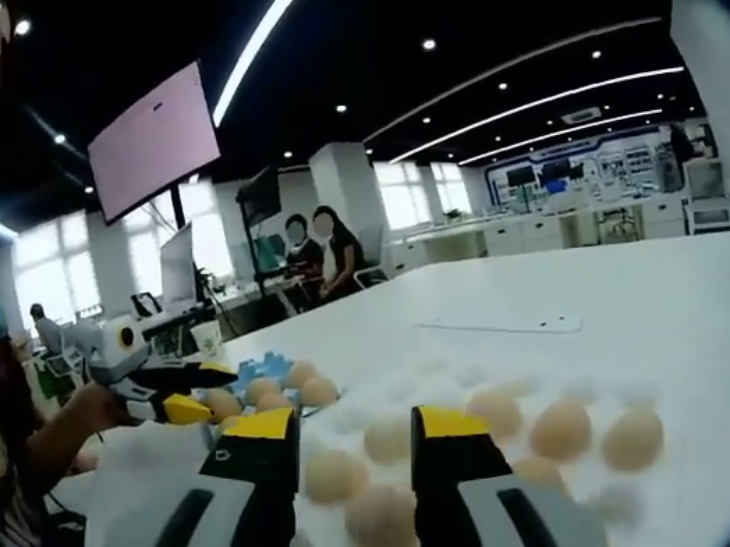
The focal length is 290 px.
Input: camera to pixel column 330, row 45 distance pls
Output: 88.7in.
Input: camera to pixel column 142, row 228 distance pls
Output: 144.6in.
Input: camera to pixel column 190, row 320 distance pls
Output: 27.2in.
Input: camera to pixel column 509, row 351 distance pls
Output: 13.1in.
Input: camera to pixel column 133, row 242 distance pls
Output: 140.3in.
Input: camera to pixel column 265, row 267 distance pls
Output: 77.5in.
